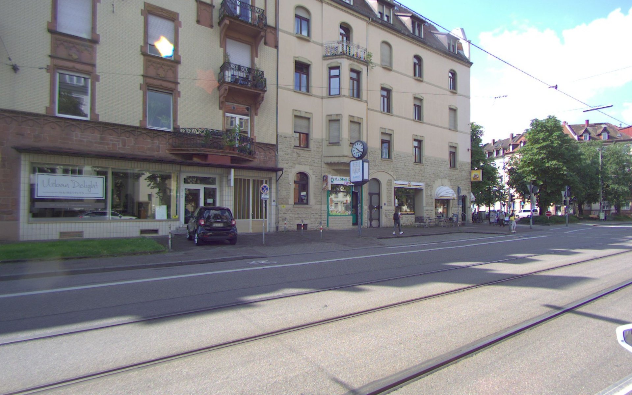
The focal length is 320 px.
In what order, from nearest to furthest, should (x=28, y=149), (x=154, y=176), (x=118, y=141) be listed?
1. (x=28, y=149)
2. (x=118, y=141)
3. (x=154, y=176)

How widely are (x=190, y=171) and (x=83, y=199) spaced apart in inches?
224

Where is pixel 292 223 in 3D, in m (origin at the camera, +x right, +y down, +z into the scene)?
(-1.63, 1.45, 20.21)

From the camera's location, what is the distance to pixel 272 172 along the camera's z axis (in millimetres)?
19457

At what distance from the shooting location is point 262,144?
19.2 metres

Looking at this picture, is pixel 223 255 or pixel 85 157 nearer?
pixel 223 255

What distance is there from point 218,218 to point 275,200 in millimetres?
6498

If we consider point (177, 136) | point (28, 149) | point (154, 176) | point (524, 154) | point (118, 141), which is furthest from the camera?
point (524, 154)

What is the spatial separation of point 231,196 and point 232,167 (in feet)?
5.15

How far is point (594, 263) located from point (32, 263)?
1499cm

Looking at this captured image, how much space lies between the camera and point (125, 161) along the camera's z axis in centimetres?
1516

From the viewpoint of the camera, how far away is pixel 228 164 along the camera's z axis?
17415 millimetres

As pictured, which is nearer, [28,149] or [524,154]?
[28,149]

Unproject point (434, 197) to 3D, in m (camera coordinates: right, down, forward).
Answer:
(12.48, -0.23, 34.78)

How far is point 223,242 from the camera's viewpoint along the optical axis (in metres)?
13.4

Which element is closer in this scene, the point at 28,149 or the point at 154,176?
the point at 28,149

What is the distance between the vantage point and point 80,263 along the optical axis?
28.6 ft

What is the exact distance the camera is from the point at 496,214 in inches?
1198

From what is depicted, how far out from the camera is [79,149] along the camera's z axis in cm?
1346

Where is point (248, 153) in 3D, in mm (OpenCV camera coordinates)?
(-3981, -2504, 18364)

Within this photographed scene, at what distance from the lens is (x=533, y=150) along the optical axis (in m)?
42.2

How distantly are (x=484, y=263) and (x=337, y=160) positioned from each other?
13603 mm

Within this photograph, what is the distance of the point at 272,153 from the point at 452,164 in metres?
19.1
